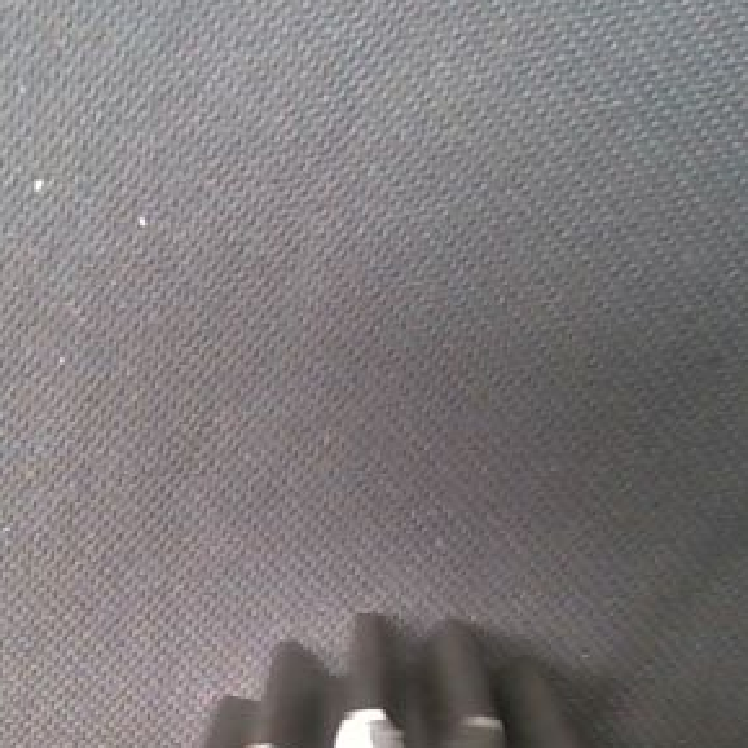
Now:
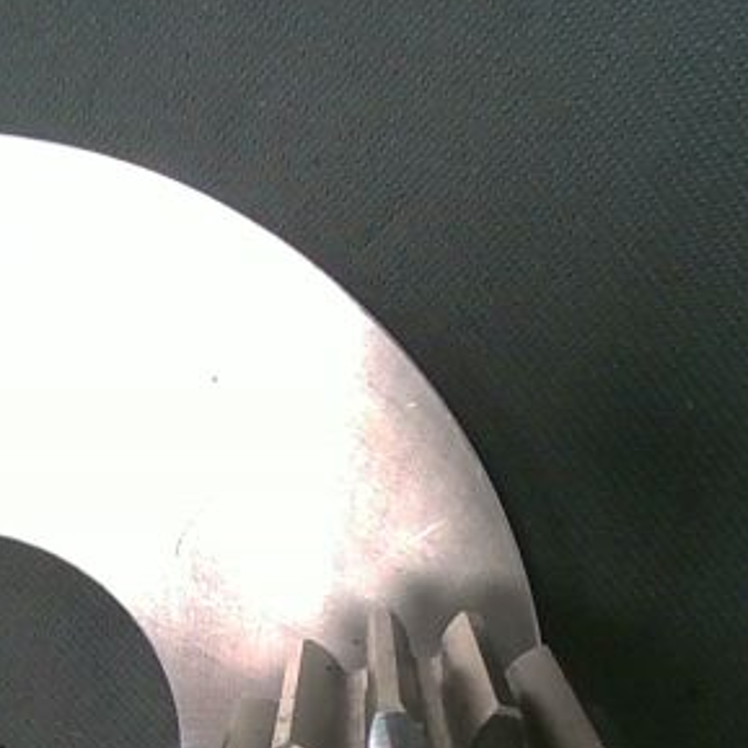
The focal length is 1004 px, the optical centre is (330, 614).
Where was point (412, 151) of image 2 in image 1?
out of view
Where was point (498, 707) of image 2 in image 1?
on the gripper
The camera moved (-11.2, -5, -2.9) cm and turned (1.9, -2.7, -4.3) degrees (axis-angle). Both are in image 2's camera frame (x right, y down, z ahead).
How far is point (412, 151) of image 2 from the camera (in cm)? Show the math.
Match in image 1: out of view, so can't triangulate
Estimated depth: about 10.7 cm
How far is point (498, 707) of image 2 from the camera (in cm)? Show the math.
Match in image 1: it moves with the camera, so can't triangulate
Estimated depth: about 7.6 cm
